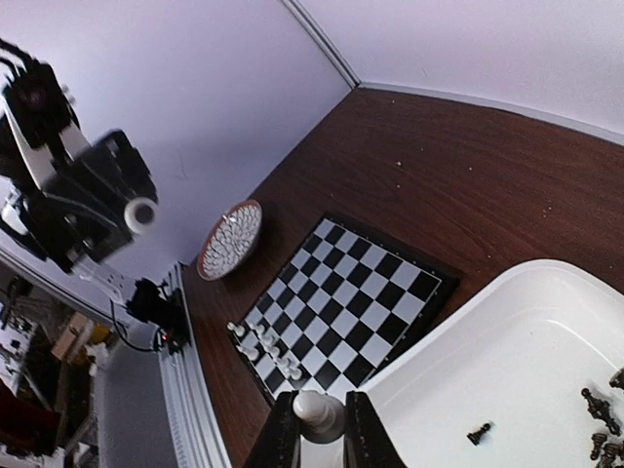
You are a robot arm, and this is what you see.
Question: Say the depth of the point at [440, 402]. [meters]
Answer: 0.297 meters

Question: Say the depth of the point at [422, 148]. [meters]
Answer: 0.544 meters

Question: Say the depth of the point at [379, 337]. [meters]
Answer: 0.375 meters

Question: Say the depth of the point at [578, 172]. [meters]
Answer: 0.330 meters

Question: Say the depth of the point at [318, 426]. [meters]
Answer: 0.077 meters

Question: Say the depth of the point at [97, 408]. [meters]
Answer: 0.744 meters

